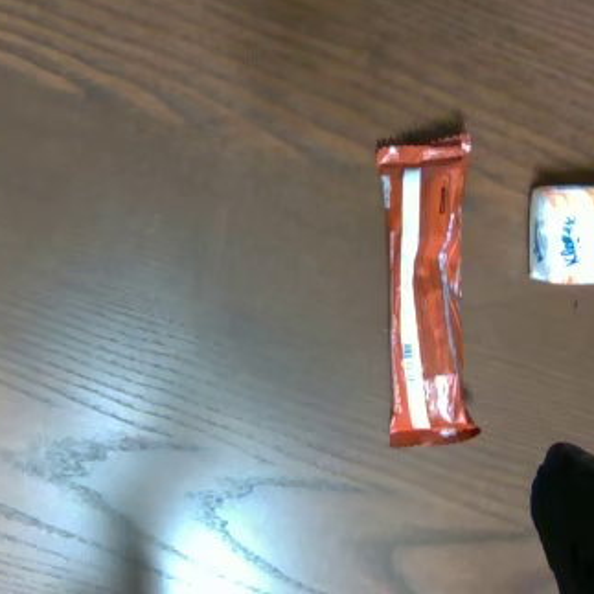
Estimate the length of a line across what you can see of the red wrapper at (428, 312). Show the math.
Real size ~ 17.8 cm
Opposite edges: (423, 145), (433, 443)
Size in pixels = sqrt((433 - 423)**2 + (443 - 145)**2) = 298 px
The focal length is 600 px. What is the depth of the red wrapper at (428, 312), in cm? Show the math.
Distance = focal length * real size / size in pixels = 600 * 17.8 / 298 = 35.8 cm
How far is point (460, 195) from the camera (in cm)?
35.1
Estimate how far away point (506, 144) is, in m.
0.35
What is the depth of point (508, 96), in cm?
35.1
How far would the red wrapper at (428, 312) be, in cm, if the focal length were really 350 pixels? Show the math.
Distance = focal length * real size / size in pixels = 350 * 17.8 / 298 = 20.9 cm
